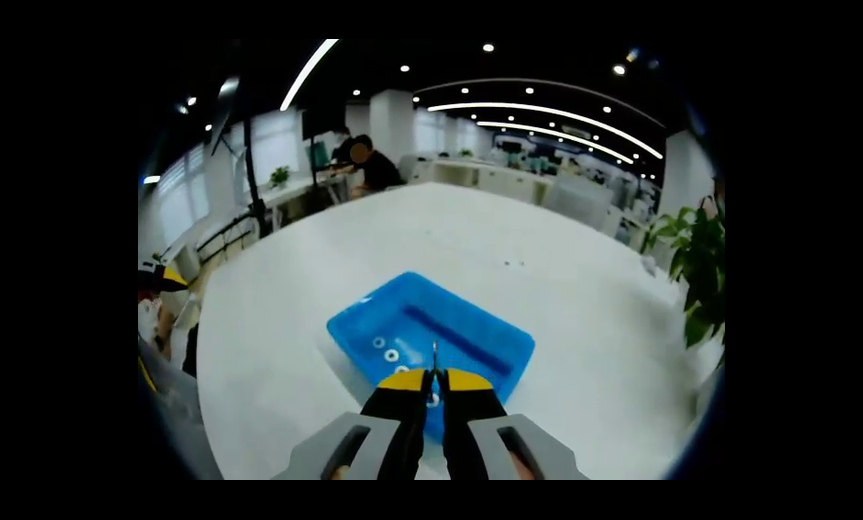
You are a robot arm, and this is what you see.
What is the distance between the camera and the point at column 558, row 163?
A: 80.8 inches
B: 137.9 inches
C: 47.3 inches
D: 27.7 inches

B

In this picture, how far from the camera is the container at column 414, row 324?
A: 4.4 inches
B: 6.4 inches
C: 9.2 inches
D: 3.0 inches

C

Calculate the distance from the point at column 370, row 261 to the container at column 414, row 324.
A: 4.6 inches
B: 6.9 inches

B

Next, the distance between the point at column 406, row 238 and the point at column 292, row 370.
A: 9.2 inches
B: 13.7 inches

B

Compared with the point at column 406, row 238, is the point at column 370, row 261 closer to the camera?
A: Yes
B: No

A

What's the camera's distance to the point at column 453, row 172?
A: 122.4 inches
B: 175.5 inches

A

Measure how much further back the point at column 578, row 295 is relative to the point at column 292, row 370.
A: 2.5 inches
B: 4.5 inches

B

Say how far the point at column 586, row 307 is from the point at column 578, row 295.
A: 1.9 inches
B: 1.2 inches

B

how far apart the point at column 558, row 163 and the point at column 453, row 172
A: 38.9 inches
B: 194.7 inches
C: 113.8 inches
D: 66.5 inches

C

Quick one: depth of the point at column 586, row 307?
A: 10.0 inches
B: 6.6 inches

A

